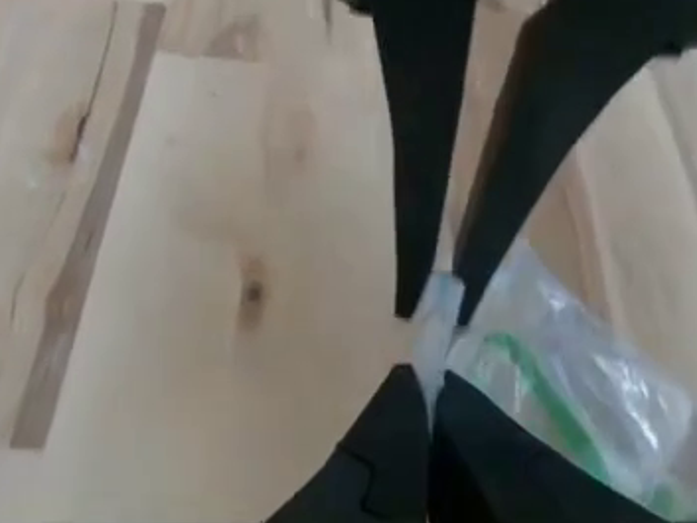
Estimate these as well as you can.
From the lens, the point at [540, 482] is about 2.5 in away.
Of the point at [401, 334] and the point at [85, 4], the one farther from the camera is the point at [85, 4].
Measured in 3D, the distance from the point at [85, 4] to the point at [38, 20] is 0.8 in.
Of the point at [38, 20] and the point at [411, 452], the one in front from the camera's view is the point at [411, 452].
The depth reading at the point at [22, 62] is 9.8 in.
